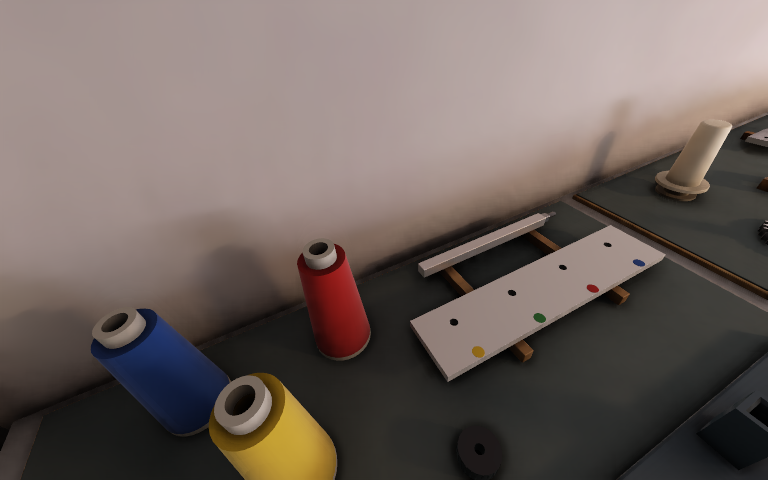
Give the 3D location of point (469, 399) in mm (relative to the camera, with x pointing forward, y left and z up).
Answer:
(240, -66, -124)

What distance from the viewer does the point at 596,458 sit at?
0.674 ft

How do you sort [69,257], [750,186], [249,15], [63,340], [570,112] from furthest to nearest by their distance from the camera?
[750,186] → [570,112] → [63,340] → [69,257] → [249,15]

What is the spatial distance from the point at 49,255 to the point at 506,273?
0.39 m

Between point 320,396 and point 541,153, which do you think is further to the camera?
point 541,153

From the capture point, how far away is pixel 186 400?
0.716ft

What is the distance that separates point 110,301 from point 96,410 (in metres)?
0.10

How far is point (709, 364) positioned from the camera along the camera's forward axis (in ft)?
0.81

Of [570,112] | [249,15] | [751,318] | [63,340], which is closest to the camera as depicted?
[249,15]

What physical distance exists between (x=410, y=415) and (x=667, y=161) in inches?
22.08

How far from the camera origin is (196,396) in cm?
22.3

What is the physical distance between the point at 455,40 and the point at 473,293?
8.70 inches

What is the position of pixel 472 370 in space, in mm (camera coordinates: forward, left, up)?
(257, -74, -109)

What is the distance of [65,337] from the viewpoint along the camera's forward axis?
248mm

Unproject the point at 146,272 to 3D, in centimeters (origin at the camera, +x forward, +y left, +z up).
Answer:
(24.8, 19.1, -2.6)

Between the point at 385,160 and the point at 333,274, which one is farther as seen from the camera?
the point at 385,160

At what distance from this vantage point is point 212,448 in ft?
0.75

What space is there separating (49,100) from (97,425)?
0.796ft

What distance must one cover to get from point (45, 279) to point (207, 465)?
175mm

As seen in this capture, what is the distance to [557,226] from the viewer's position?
0.39 metres

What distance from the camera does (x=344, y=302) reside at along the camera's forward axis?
0.24m

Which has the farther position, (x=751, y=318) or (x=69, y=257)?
(x=751, y=318)

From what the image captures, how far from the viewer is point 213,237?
257mm
